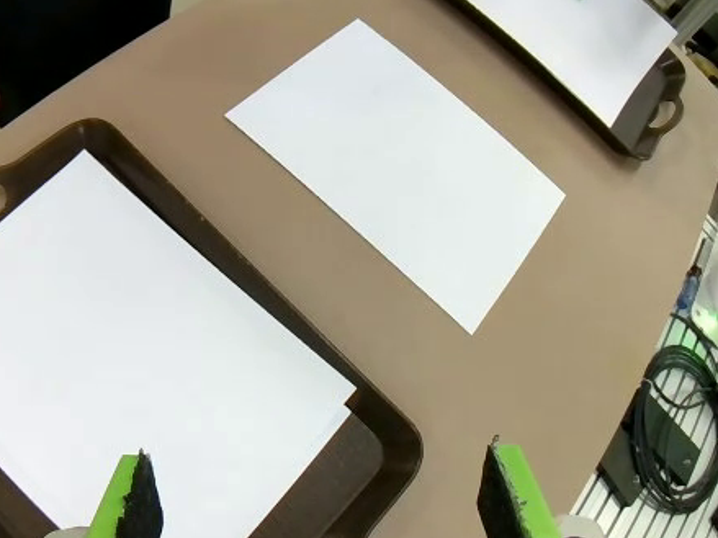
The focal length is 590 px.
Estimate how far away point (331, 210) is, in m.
0.512
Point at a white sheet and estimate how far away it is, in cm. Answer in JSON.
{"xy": [365, 128], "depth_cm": 55.3}
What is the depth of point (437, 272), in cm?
51.5
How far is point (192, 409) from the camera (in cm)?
42.0
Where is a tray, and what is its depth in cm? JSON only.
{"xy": [355, 479], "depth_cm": 43.0}
